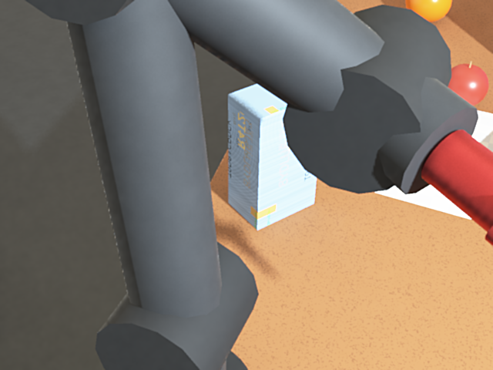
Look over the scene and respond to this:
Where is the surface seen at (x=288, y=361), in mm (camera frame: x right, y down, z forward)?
(44, 184, 764)

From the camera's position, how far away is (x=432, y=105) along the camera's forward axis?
0.494 metres

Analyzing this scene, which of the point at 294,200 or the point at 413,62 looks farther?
the point at 294,200

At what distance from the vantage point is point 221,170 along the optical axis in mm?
1017

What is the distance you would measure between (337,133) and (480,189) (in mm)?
104

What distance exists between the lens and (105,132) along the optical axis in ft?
1.560

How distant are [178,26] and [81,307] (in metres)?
1.447

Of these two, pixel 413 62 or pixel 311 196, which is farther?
pixel 311 196

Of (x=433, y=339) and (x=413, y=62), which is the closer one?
(x=413, y=62)

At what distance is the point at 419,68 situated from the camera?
0.511 m

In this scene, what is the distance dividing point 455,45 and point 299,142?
0.880 m

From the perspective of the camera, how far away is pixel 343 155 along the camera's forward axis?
1.723 ft

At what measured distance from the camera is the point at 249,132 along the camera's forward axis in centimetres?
84.9

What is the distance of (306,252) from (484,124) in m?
0.406

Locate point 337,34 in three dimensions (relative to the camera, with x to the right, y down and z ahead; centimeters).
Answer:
(5.9, -9.9, 47.8)

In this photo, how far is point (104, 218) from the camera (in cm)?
204.6

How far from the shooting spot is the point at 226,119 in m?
2.446

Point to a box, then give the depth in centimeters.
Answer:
[263, 160], 85.7 centimeters
